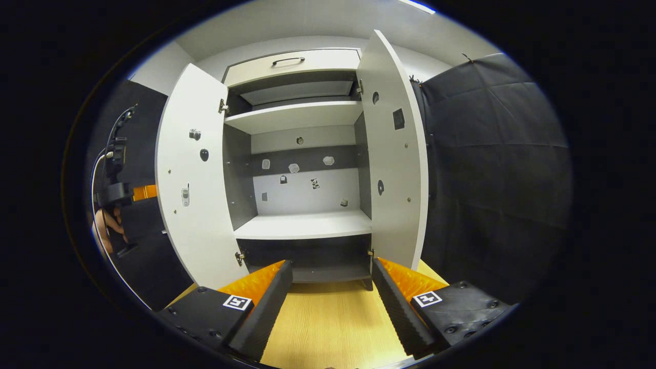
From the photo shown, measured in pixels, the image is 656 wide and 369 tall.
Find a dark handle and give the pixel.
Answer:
(289, 60)

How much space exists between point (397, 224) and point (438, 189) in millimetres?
868

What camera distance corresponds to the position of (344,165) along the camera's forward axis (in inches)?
29.58

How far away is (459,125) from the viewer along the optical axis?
67.7cm

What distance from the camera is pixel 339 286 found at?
592mm

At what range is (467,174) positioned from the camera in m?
0.685

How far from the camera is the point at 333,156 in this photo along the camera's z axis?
0.745 m

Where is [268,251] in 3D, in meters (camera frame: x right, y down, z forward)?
(-0.302, 0.355, 0.724)

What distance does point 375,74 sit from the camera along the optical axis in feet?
0.957

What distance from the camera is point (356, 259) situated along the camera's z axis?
62.8 cm

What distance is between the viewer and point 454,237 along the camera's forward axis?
0.782 metres

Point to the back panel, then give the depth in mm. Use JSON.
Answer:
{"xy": [307, 179], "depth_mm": 758}

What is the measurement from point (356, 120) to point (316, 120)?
177 mm

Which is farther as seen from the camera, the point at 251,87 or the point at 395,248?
the point at 251,87

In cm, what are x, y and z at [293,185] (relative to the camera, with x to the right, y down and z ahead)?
(-16.8, -1.3, 76.1)

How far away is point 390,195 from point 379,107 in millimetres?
230

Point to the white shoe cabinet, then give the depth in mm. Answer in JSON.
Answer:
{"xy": [302, 225], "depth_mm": 597}

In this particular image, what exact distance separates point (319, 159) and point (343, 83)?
1.340 ft

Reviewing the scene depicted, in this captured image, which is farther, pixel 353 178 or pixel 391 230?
pixel 353 178

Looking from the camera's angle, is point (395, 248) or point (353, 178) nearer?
point (395, 248)
